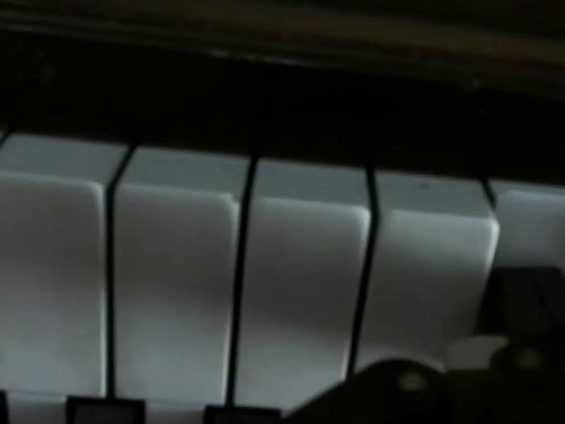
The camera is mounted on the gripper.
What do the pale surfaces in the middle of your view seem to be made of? They seem to be made of smooth, slightly glossy plastic.
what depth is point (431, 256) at 150 mm
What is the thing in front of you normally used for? Playing music
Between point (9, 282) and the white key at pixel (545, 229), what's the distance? 99 mm
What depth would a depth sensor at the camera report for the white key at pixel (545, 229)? 153 mm
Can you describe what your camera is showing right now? A dim close-up shows a row of white piano-style keys, seen upside down, with part of a dark gripper at the lower right.
